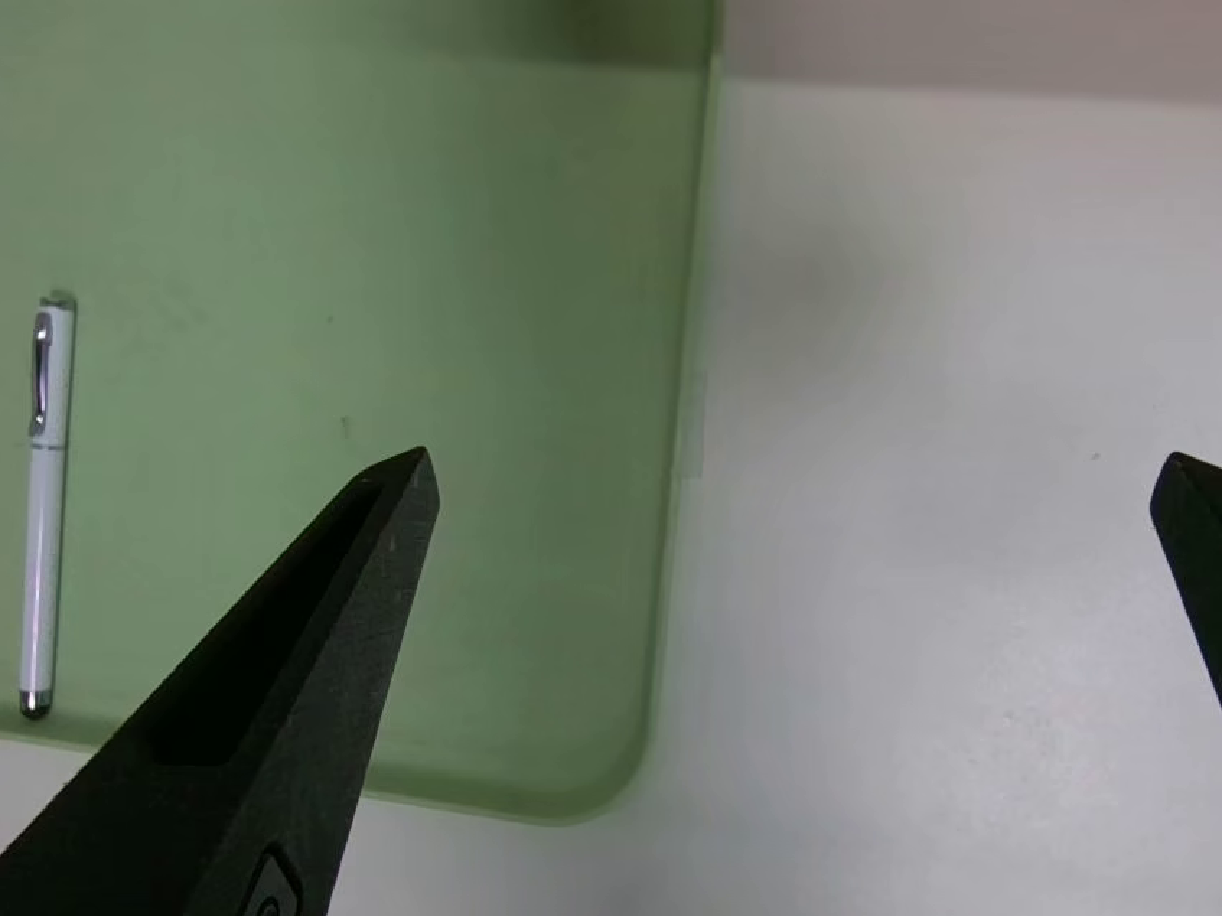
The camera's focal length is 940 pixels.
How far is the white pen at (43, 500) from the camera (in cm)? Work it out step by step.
True span ≈ 14.0 cm
Edges: (31, 717), (56, 292)
Apparent span = √((56 − 31)² + (717 − 292)²) = 426 px
Depth = focal length × true span ÷ apparent span = 940 × 14.0 ÷ 426 = 30.9 cm
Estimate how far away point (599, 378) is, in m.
0.290
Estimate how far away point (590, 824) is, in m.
0.298
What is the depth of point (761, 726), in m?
0.292
